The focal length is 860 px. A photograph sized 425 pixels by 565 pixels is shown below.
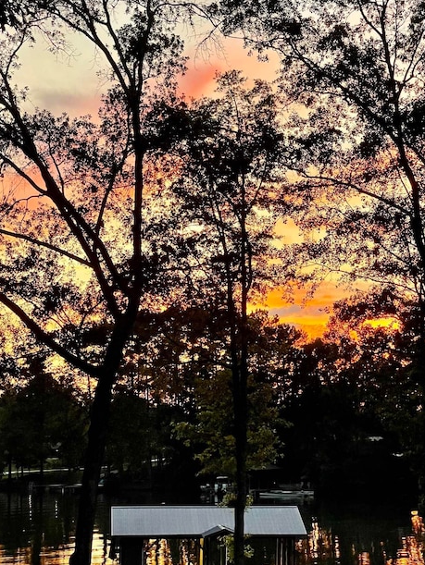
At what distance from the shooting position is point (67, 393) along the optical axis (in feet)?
75.8

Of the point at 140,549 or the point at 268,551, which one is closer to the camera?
the point at 140,549

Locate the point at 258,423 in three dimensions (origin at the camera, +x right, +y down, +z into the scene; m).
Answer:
(1.19, 3.63, 22.04)

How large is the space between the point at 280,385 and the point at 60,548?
34.4m

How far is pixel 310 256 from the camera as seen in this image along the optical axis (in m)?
19.1

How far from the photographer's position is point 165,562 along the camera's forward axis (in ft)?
171

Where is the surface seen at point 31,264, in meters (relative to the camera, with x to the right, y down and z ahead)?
(-3.56, -0.36, 17.07)

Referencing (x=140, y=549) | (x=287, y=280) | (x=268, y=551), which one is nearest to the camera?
(x=287, y=280)

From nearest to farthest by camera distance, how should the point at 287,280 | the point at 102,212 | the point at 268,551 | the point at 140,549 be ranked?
the point at 102,212 < the point at 287,280 < the point at 140,549 < the point at 268,551

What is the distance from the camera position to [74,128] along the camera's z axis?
55.2 ft

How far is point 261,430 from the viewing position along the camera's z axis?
21.7 meters

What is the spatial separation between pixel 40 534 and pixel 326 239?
168 ft

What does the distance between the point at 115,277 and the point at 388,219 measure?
18.9 feet

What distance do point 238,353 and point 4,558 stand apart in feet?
117

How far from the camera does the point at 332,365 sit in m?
22.6

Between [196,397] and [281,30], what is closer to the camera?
[281,30]

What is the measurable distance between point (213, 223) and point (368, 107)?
4.63 meters

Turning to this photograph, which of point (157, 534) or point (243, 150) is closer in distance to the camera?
point (243, 150)

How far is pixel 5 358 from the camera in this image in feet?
60.8

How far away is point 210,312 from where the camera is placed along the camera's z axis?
1904 centimetres

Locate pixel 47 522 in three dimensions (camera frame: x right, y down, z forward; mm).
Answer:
(-13931, 20268, 72376)

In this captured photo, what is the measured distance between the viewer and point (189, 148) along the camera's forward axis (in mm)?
17333

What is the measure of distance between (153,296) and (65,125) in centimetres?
371
